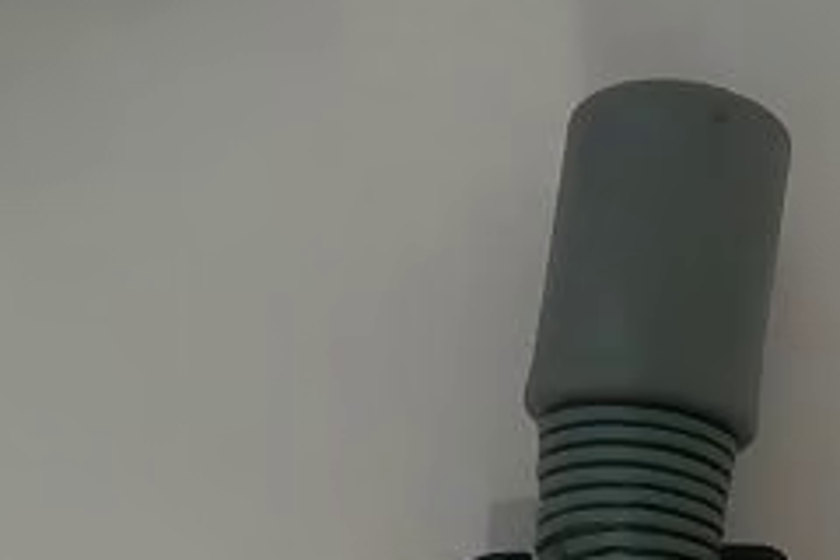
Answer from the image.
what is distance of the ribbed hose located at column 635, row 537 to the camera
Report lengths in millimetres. 160 millimetres
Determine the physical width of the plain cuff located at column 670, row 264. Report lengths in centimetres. 3 centimetres
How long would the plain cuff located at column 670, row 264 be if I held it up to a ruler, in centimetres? 4 centimetres
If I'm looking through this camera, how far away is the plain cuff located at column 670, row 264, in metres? 0.16 metres
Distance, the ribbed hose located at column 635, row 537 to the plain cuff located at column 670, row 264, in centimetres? 3 centimetres
